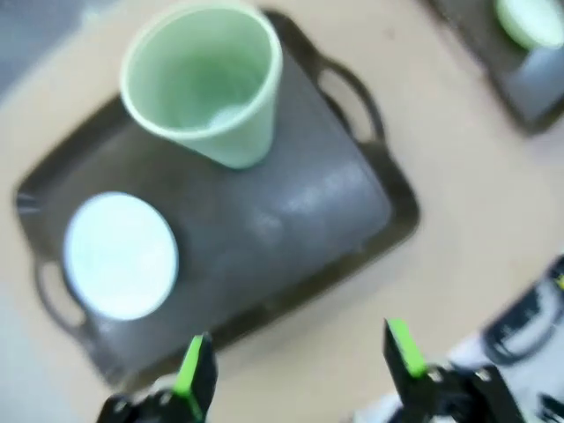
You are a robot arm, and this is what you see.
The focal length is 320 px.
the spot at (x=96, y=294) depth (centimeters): 27.4
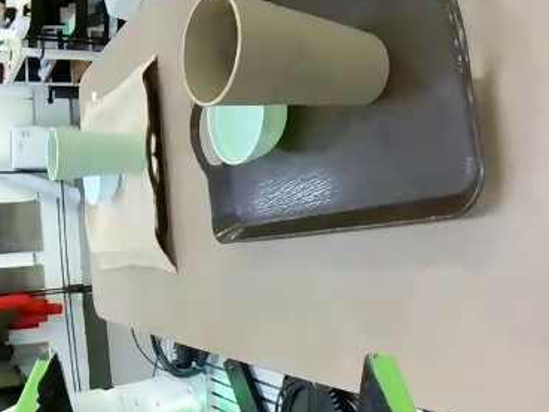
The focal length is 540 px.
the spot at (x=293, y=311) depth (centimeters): 58.7
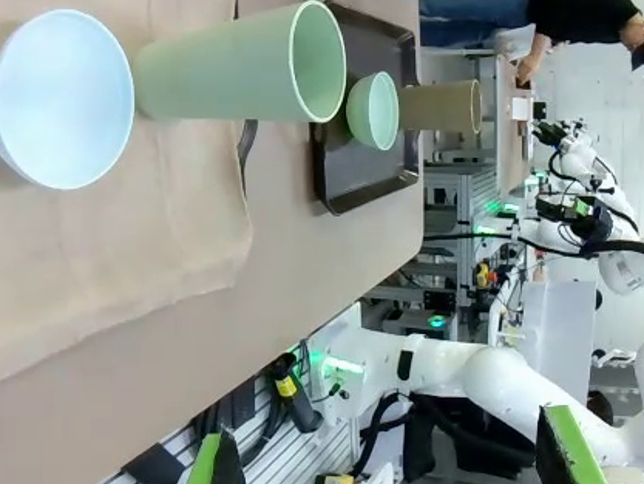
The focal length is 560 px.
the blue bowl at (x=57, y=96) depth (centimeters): 35.0
